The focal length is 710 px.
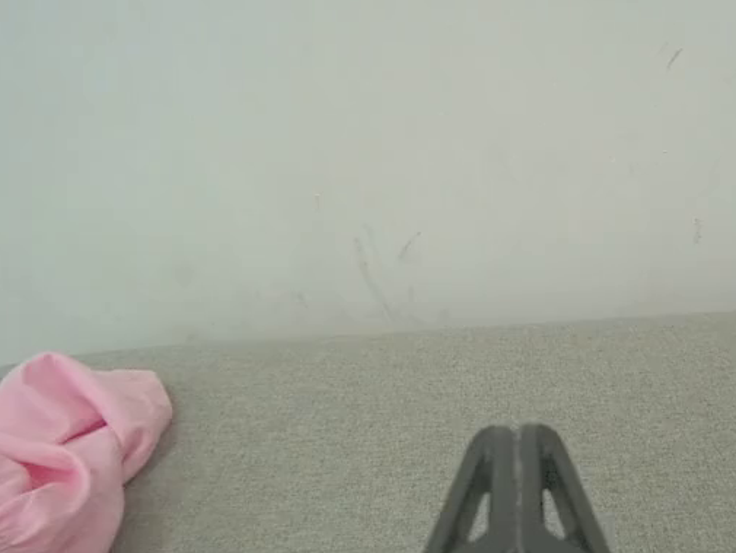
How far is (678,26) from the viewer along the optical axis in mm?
483

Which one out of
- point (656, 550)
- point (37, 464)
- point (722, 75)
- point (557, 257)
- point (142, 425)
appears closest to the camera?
point (656, 550)

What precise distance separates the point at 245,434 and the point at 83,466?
0.288 ft

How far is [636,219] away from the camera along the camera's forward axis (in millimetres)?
548

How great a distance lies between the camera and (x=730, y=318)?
0.409 meters

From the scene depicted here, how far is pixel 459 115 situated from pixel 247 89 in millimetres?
150

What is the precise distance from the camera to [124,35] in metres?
0.558

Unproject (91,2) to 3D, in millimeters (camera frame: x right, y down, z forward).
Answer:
(-176, -177, 553)

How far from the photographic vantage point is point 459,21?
51.0 centimetres

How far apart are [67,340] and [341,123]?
1.045 ft

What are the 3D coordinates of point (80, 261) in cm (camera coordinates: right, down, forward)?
(-22.5, -0.8, 65.0)

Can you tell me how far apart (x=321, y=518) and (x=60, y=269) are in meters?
0.428

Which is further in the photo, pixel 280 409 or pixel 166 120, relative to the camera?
pixel 166 120

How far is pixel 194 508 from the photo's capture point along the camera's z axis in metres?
0.329

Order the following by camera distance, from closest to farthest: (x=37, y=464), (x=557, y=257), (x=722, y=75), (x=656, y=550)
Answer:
(x=656, y=550)
(x=37, y=464)
(x=722, y=75)
(x=557, y=257)

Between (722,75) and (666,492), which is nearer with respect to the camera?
(666,492)

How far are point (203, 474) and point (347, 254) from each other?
284 mm

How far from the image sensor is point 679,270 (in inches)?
22.06

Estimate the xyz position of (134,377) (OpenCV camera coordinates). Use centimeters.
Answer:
(-12.3, 5.6, 41.9)

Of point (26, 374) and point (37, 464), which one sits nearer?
point (37, 464)

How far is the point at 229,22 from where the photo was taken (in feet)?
1.776

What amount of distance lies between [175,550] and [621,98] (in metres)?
0.411

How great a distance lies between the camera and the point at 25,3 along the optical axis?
56.2 centimetres
